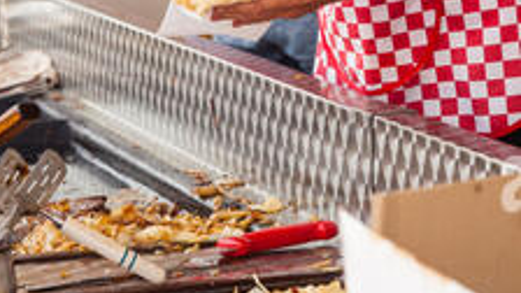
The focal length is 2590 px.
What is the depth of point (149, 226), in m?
2.554
